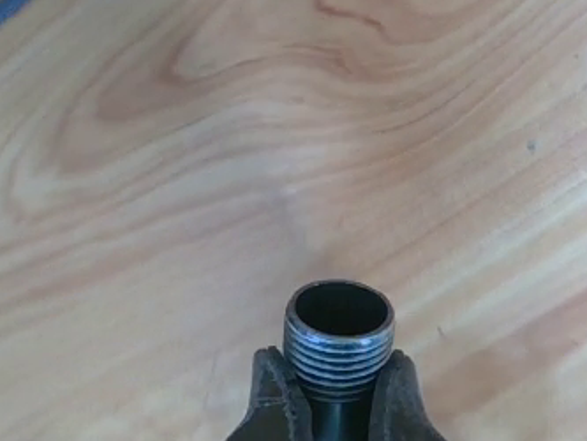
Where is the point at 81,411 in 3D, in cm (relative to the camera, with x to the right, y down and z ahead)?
(-6.0, 5.5, 21.8)

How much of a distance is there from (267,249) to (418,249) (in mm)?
39

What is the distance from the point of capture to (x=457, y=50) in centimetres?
18.1

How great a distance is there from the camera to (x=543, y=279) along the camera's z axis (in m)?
0.190

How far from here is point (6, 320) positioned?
214 mm

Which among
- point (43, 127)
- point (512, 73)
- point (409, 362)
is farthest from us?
point (43, 127)

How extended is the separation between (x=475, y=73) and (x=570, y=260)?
53 mm

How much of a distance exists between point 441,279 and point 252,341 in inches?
2.09

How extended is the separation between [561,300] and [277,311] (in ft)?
0.242

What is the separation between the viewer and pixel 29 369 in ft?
0.712

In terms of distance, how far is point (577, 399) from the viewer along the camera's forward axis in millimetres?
195

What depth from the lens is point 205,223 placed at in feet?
0.654

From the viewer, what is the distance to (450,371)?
199 mm

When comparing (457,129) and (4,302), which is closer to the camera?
(457,129)

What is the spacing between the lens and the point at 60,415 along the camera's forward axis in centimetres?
21.9

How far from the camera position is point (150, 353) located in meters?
0.210

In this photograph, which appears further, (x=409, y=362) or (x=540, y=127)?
(x=540, y=127)

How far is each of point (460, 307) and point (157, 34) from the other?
0.101 metres

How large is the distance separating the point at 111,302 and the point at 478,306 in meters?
0.098

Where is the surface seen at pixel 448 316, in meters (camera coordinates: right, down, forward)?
(0.041, 0.025, 0.195)

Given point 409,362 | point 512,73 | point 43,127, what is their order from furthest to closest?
point 43,127, point 512,73, point 409,362

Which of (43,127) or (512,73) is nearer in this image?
(512,73)

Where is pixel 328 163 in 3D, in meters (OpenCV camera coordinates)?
(0.009, -0.014, 0.191)
